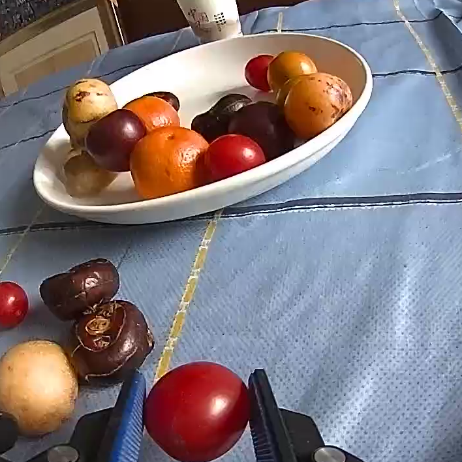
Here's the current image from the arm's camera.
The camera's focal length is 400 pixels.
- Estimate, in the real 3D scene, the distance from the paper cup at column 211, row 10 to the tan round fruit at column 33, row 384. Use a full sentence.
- A string stretched from the paper cup at column 211, row 10 to the tan round fruit at column 33, row 384 would measure 42.5 cm.
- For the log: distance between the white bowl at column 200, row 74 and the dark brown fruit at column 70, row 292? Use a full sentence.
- The vector from the white bowl at column 200, row 74 to the dark brown fruit at column 70, row 292 has a length of 26.9 cm.
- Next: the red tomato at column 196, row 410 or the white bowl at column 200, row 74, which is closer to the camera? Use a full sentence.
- Of the red tomato at column 196, row 410 and the white bowl at column 200, row 74, the camera is closer to the red tomato.
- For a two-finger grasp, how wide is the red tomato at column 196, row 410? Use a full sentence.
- To grasp the red tomato at column 196, row 410, the gripper must open about 3.1 cm.
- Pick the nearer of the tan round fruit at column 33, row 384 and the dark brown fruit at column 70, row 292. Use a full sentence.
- Between the tan round fruit at column 33, row 384 and the dark brown fruit at column 70, row 292, the one more in the foreground is the tan round fruit.
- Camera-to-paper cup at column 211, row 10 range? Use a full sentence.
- The paper cup at column 211, row 10 lies at roughly 38.2 cm from the camera.
